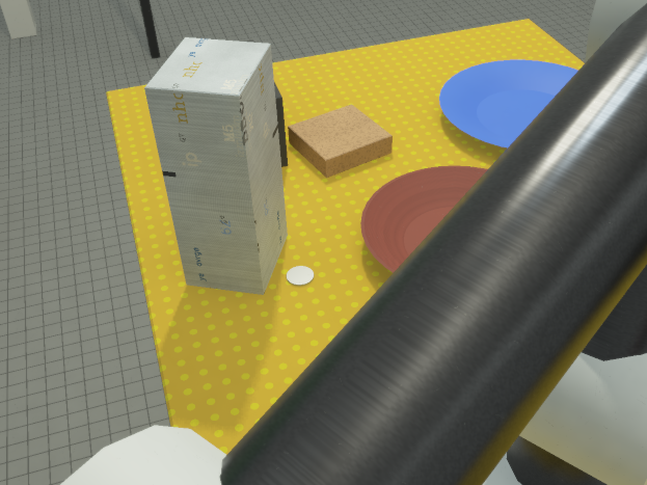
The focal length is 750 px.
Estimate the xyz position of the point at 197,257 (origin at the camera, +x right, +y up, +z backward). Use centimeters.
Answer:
(-10.1, -1.2, -61.1)

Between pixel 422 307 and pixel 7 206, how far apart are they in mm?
2309

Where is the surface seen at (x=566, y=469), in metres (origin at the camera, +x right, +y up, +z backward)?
(0.133, -0.125, -0.410)

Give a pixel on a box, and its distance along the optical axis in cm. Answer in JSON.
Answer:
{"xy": [340, 140], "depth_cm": 75.7}

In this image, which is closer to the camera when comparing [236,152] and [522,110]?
[236,152]

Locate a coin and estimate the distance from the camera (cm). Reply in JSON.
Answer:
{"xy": [300, 275], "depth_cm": 63.8}

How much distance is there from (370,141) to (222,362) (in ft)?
0.959

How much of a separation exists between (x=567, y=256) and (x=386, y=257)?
15.05 inches

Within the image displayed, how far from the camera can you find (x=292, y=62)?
0.936 metres

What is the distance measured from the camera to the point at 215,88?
0.510m

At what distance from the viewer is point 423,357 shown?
0.751 ft

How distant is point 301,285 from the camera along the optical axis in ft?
2.066

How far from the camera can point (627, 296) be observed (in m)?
0.355

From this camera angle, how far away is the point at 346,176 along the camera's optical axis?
74.9 centimetres

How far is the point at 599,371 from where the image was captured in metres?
0.366

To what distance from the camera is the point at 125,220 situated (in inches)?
88.37

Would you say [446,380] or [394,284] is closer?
[446,380]

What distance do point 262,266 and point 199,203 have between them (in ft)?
0.246
